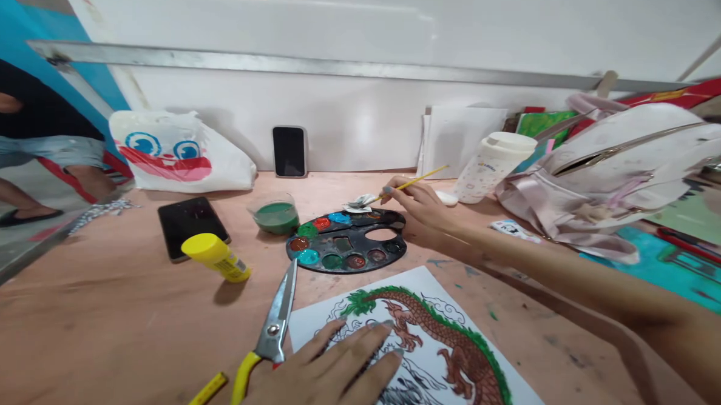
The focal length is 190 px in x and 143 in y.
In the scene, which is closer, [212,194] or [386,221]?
[386,221]

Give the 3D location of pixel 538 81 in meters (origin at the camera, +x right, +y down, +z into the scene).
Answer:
(0.412, -0.376, 0.455)

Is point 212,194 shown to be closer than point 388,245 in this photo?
No

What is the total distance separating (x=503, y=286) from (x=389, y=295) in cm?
17.0

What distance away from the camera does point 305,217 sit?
0.365m

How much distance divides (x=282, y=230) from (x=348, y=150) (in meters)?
0.310

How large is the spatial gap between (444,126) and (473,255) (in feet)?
1.272

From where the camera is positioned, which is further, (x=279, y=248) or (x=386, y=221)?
(x=386, y=221)

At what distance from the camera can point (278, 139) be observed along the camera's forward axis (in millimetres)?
429

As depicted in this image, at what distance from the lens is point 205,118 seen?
1.316ft

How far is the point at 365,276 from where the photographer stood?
0.277m

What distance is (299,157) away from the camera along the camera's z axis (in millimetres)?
452

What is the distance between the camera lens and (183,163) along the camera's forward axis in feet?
1.075

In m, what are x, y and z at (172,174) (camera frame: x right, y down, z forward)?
(-0.343, -0.067, 0.334)

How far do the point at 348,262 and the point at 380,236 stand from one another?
8.1cm

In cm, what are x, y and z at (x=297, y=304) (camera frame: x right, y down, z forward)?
(-7.8, 16.7, 23.7)

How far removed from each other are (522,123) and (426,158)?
0.839 ft

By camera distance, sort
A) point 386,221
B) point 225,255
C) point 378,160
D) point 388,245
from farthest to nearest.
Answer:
1. point 378,160
2. point 386,221
3. point 388,245
4. point 225,255

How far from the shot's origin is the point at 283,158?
44.7 centimetres

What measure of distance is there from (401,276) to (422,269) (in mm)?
37

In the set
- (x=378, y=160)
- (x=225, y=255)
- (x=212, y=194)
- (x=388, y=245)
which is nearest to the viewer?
(x=225, y=255)

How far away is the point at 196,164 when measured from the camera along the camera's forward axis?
336mm

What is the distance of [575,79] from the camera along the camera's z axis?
0.475 meters
